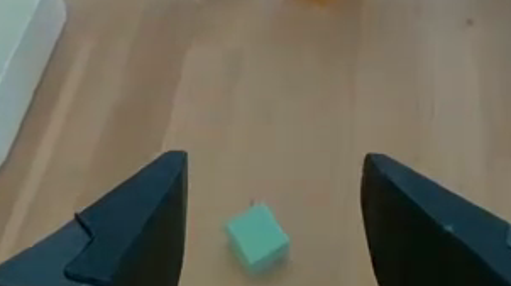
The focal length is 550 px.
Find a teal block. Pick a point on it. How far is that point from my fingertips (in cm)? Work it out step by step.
Where the fingertips would meet: pixel (277, 180), depth ≈ 11.0 cm
Teal block: pixel (258, 237), depth ≈ 34.6 cm
Forward = object depth - fingertip depth = 34.6 - 11.0 = 23.6 cm
Right of the fingertips ≈ 1.0 cm
Down from the fingertips ≈ 7.8 cm
Total distance = √(forward² + right² + down²) = √(23.6² + 1.0² + 7.8²) = 24.9 cm
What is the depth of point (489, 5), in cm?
47.5
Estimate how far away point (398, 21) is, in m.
0.47
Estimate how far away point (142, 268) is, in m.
0.07
